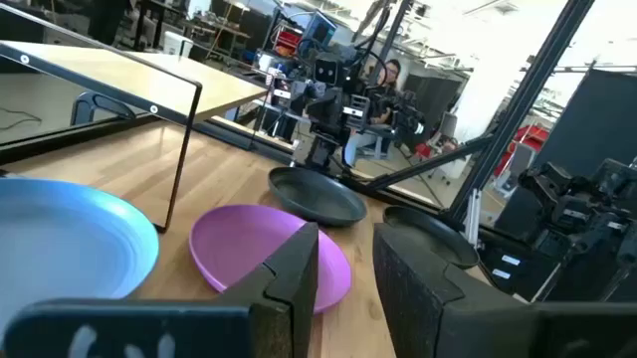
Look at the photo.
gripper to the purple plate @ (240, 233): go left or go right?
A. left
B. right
A

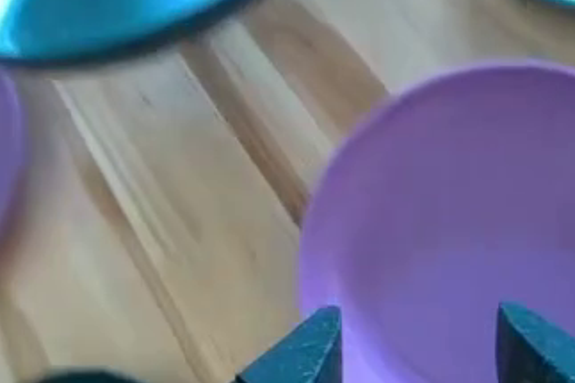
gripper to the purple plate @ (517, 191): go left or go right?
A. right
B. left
A

